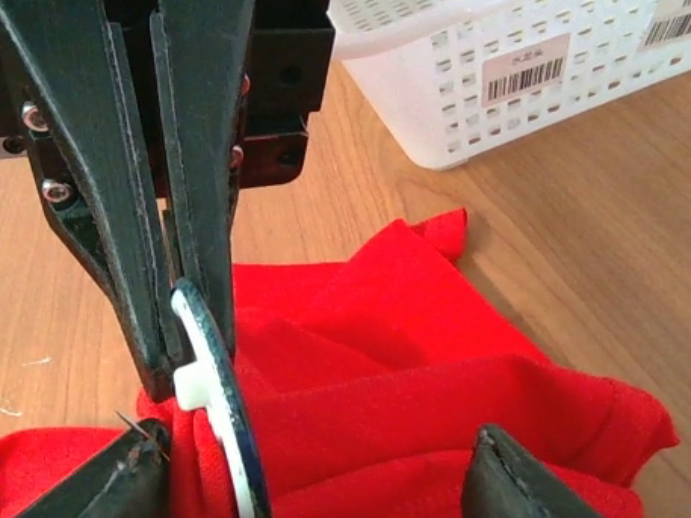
farthest of the point at column 575, row 95 and the point at column 569, row 348 = the point at column 575, row 95
depth to the point at column 295, row 94 = 6.2 in
range the point at column 295, row 94 to the point at column 215, row 14 = 2.0 in
the point at column 371, row 154 distance to camera = 13.7 in
the point at column 371, row 154 / the point at column 601, row 361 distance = 7.0 in
